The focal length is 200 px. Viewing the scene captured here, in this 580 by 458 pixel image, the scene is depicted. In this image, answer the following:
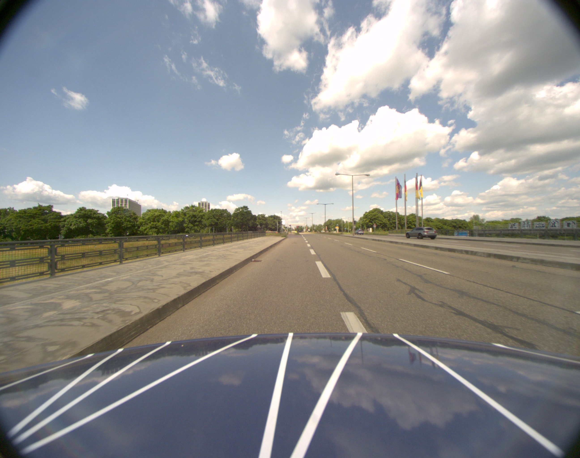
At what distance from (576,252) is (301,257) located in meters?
17.4

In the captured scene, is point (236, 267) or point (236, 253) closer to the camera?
point (236, 267)

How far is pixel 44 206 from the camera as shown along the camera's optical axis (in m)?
69.8

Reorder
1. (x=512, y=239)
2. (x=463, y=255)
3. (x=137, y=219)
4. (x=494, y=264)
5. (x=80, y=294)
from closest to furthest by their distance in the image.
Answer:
1. (x=80, y=294)
2. (x=494, y=264)
3. (x=463, y=255)
4. (x=512, y=239)
5. (x=137, y=219)

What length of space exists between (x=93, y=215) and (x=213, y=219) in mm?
43960

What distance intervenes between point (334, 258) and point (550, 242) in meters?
22.3

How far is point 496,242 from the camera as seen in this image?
2092cm

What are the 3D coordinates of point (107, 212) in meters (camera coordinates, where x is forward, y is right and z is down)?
(72.81, -65.71, -6.61)

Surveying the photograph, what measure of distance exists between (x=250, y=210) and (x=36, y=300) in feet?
223

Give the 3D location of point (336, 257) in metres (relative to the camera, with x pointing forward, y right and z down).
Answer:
(11.32, 2.54, 1.47)

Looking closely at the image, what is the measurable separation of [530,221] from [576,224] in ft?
18.5

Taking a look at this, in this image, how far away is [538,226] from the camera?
39.7 meters

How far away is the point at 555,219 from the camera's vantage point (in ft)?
126

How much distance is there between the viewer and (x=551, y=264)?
6.69 metres

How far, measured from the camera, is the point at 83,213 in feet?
233

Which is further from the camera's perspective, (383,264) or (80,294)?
(383,264)

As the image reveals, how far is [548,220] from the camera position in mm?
39108

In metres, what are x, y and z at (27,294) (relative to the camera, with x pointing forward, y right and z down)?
(4.77, -6.18, 1.47)

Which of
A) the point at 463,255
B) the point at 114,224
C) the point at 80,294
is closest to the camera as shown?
the point at 80,294

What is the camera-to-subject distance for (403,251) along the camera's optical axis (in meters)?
13.0

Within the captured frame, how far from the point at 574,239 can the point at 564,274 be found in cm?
2110

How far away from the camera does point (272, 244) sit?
19.6 m

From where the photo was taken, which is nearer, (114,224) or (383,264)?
(383,264)
